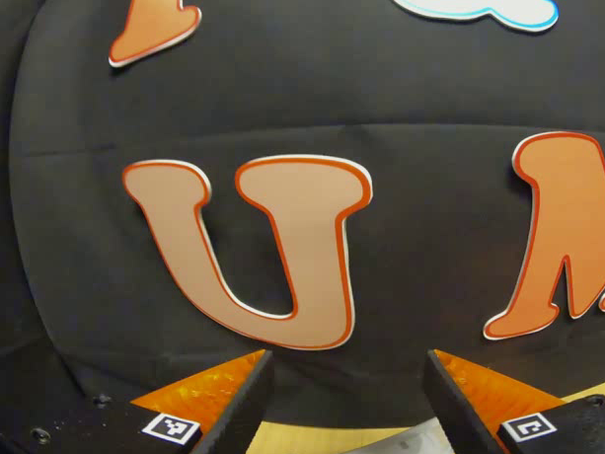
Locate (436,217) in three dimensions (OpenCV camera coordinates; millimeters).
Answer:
(146, -10, 323)

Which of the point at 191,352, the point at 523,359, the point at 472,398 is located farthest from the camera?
the point at 191,352

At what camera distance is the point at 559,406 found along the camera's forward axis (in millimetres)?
60

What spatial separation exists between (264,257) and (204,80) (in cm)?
26.0

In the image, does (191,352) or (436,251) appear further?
(191,352)

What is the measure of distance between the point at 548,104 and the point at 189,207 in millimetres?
464

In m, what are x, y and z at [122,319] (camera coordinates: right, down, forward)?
(-0.315, 0.184, 0.463)

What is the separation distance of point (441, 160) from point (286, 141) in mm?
171

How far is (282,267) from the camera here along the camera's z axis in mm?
386

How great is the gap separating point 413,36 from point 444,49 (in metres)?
0.041

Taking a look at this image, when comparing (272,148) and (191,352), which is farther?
(191,352)

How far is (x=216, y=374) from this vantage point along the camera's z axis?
117 millimetres

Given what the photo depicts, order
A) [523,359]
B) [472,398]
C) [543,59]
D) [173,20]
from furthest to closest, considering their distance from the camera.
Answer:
1. [523,359]
2. [173,20]
3. [543,59]
4. [472,398]

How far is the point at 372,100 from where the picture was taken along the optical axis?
0.306 meters

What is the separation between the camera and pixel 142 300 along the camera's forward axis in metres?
0.464

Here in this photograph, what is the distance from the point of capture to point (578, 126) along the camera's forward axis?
253mm

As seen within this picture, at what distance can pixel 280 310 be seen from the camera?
411mm

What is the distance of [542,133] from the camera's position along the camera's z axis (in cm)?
26.6

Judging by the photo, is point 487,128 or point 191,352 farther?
point 191,352

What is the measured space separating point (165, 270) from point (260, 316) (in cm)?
16.9

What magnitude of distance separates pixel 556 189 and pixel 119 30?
0.676 metres

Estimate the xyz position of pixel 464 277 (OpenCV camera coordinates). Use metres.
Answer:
(0.192, 0.074, 0.341)

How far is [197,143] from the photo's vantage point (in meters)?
0.357
